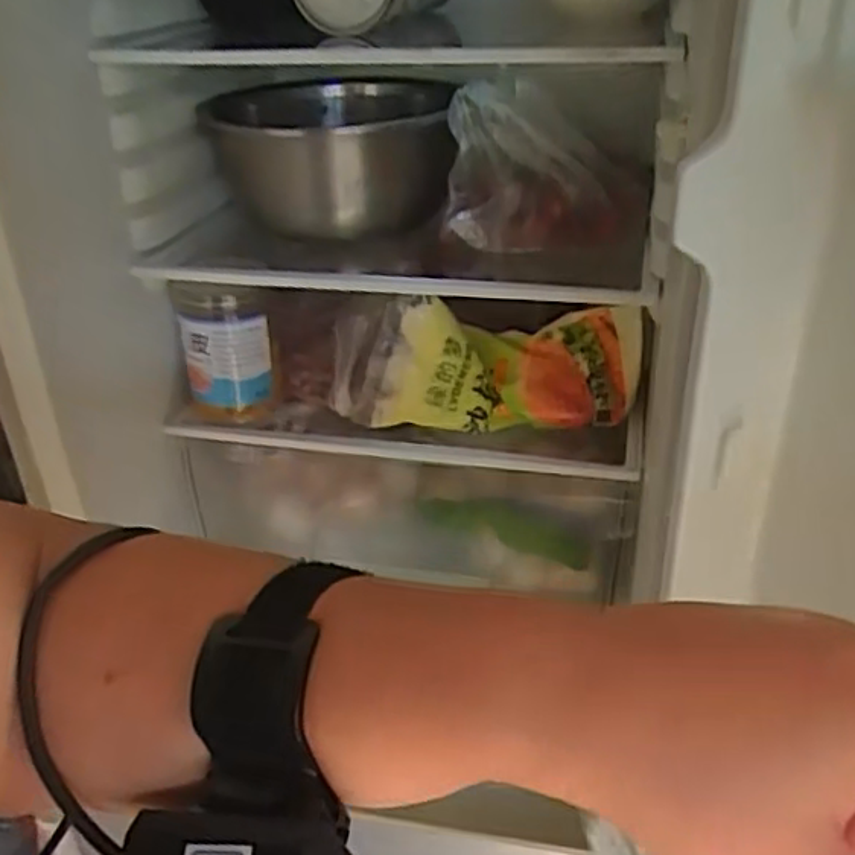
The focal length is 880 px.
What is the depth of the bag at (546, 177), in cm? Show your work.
Endpoints: (448, 180), (649, 182)
Actual size ≈ 15.7 cm
Size in pixels = √((649 − 448)² + (182 − 180)²) = 201 px
Depth = focal length × actual size ÷ size in pixels = 880 × 15.7 ÷ 201 = 68.7 cm
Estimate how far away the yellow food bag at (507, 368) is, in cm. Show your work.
Endpoints: (333, 360), (640, 374)
Actual size ≈ 25.8 cm
Size in pixels = √((640 − 333)² + (374 − 360)²) = 307 px
Depth = focal length × actual size ÷ size in pixels = 880 × 25.8 ÷ 307 = 74.0 cm
